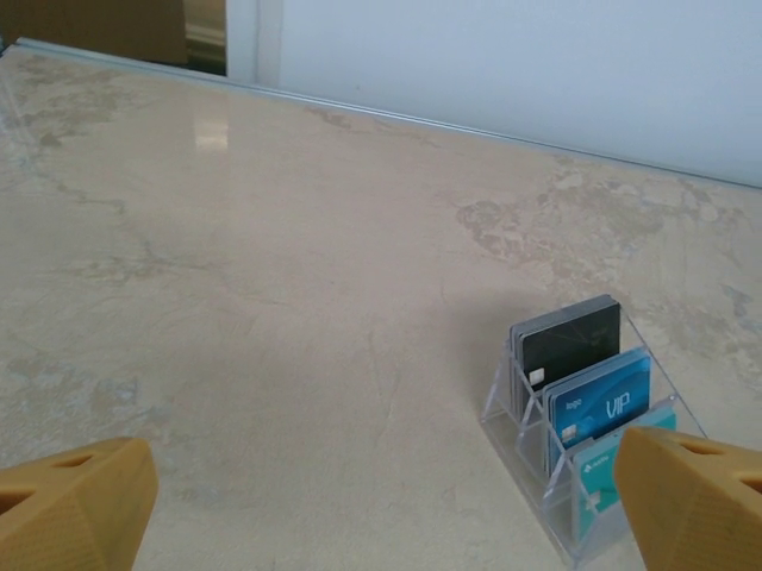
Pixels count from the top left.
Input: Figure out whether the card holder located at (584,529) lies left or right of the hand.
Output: right
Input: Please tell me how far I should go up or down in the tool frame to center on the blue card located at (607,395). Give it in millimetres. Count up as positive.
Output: -110
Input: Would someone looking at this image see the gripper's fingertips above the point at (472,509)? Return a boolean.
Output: true
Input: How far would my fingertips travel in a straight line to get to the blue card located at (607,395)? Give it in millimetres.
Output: 231
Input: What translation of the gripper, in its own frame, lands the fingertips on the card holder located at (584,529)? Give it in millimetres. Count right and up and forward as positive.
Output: [113, -162, 100]
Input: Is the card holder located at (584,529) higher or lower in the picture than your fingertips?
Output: lower
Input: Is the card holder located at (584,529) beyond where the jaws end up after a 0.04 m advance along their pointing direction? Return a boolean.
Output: true
